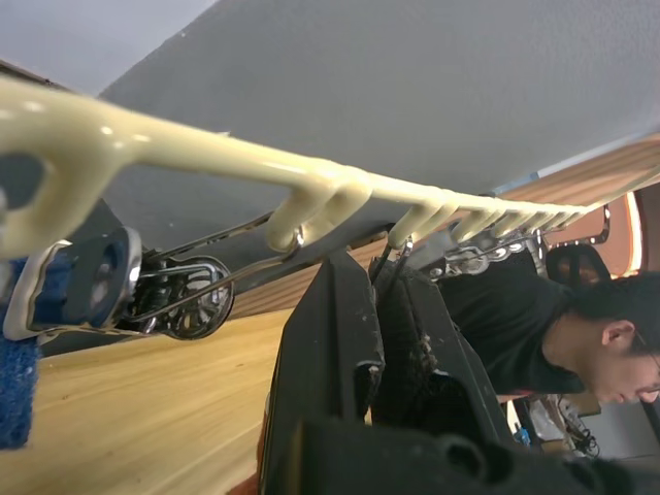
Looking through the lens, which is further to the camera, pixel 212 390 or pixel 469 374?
pixel 212 390

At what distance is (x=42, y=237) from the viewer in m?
0.075

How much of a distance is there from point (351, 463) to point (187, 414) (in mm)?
305

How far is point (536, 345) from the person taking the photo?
899 millimetres

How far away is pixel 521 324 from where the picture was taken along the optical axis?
2.977 ft

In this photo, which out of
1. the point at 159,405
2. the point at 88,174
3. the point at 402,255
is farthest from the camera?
the point at 159,405

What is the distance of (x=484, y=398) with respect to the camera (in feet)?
0.205

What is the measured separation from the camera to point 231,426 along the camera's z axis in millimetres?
334

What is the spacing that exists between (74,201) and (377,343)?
5.5 cm

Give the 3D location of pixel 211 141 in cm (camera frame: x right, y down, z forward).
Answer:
(-1.9, -1.7, 6.6)

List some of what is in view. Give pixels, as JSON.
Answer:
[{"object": "metal clip", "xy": [406, 248]}]

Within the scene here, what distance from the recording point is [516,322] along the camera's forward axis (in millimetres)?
910

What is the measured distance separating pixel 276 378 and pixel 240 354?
1.116 ft

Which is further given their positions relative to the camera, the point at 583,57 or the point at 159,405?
the point at 583,57

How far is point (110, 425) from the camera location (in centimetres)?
26.8

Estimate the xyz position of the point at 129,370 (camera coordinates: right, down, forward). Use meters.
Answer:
(-0.146, 0.091, 0.298)

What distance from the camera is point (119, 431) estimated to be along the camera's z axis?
0.270 metres

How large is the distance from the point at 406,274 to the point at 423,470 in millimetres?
41
